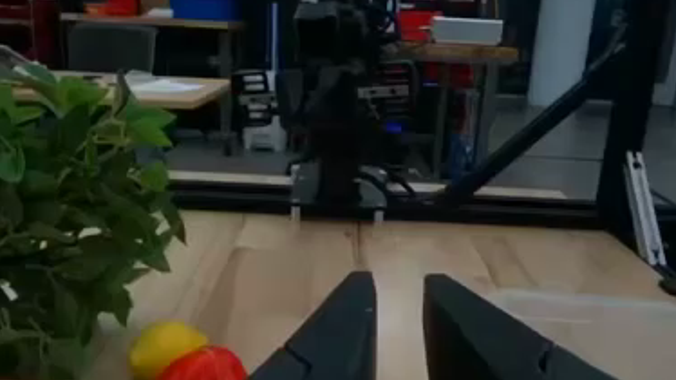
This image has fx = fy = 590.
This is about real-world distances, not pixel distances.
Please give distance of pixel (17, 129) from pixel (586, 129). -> About 422.4 cm apart.
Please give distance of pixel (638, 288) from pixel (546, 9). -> About 476.6 cm apart.
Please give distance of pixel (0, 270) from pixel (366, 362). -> About 35.4 cm apart.
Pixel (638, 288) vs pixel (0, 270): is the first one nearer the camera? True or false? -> false
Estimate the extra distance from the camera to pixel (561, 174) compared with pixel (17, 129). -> Estimated 325.0 cm.
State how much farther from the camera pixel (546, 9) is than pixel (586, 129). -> Depth difference is 78.2 cm.
